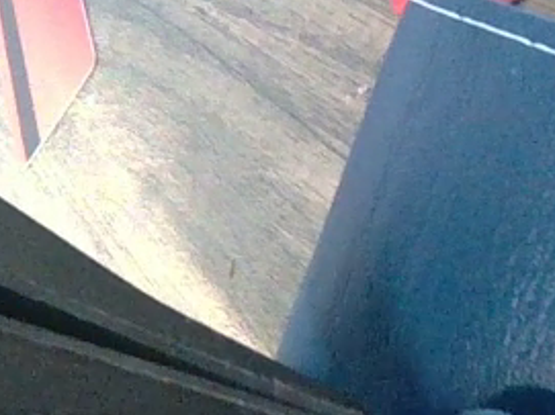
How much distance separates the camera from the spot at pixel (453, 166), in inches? The range from the camera to the spot at pixel (453, 166) is 3.9 in.
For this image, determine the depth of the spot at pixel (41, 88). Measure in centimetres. In this image, the depth of the spot at pixel (41, 88) is roughly 24.9 cm.
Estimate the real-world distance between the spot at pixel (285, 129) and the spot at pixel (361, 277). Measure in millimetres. Going straight from the spot at pixel (285, 129) to the spot at pixel (361, 277) covers 52 mm.
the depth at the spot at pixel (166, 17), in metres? The distance between the lens and the spot at pixel (166, 17) is 0.195 m.
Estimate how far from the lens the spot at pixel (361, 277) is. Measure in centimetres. The estimated depth of the spot at pixel (361, 277) from the camera is 11.2 cm.
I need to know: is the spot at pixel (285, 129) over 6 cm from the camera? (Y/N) Y
